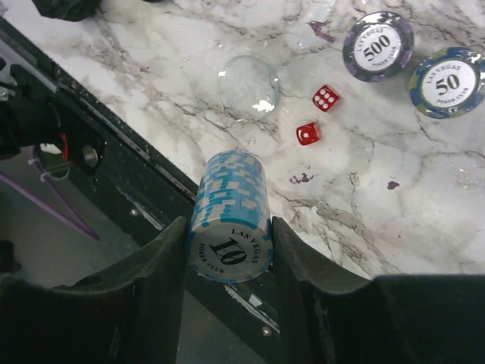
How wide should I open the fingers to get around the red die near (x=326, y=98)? 18 millimeters
